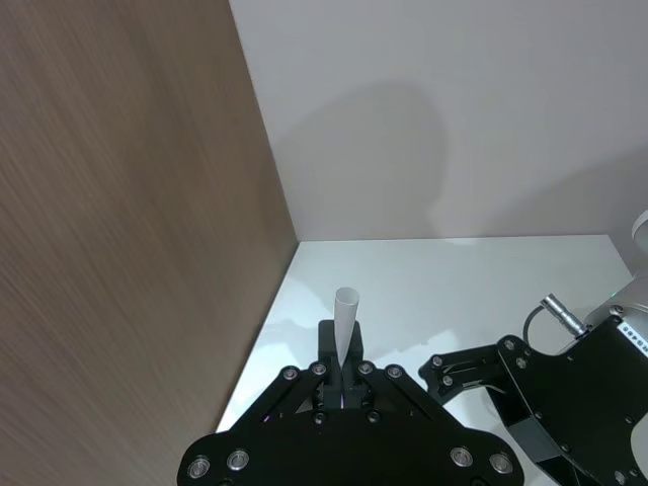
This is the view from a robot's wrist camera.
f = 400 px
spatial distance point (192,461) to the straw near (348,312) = 7.6 cm
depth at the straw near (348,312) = 15.7 cm
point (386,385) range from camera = 14.1 cm
